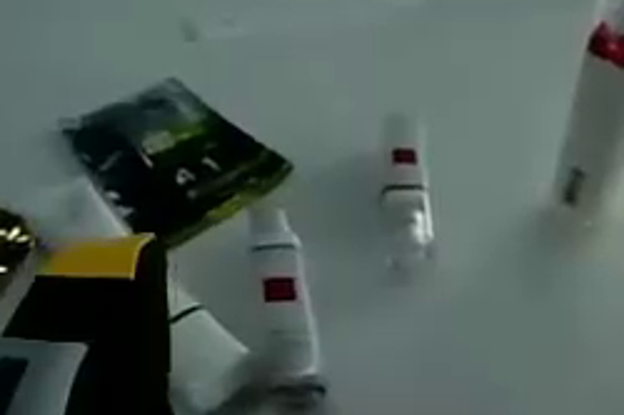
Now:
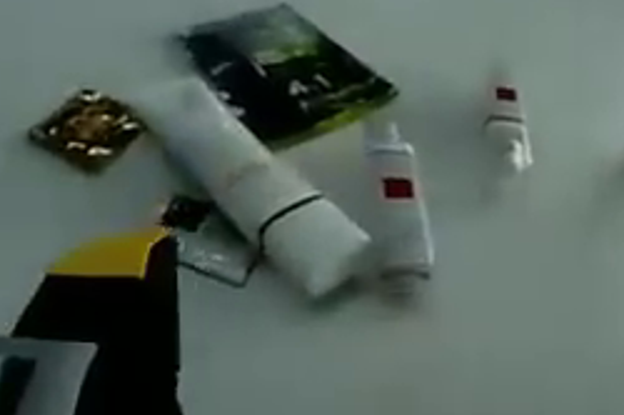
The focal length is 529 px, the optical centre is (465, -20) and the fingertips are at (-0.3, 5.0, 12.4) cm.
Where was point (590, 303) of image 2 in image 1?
[511, 389]
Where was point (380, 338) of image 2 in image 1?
out of view
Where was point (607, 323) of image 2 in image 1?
[532, 409]
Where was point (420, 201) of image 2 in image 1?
[305, 301]
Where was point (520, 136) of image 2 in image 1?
[421, 205]
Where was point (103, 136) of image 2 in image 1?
out of view
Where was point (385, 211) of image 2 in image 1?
[267, 317]
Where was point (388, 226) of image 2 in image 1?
[270, 334]
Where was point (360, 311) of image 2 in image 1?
out of view
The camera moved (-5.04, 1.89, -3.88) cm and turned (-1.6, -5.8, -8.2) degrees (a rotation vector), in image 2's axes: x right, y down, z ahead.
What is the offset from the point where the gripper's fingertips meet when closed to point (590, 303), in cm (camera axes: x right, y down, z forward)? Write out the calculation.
Same point in image 1: (511, 389)
Lens distortion: too large to triangulate
Estimated depth ~ 23.8 cm
Right of the camera ~ 6.7 cm
Down from the camera ~ 17.2 cm
From the fingertips = (right, down, depth) - fingertips = (6.7, 17.2, 23.8) - (-0.3, 5.0, 12.4) = (7.0, 12.2, 11.4) cm
Is that point where the fingertips would close? no
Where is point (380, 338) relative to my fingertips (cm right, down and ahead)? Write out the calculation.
Same point in image 1: out of view, so can't triangulate
Estimated depth ~ 19.7 cm
Right of the camera ~ -3.8 cm
Down from the camera ~ 16.2 cm
From the fingertips = (right, down, depth) - fingertips = (-3.8, 16.2, 19.7) - (-0.3, 5.0, 12.4) = (-3.5, 11.2, 7.3) cm
Is that point where the fingertips would close? no
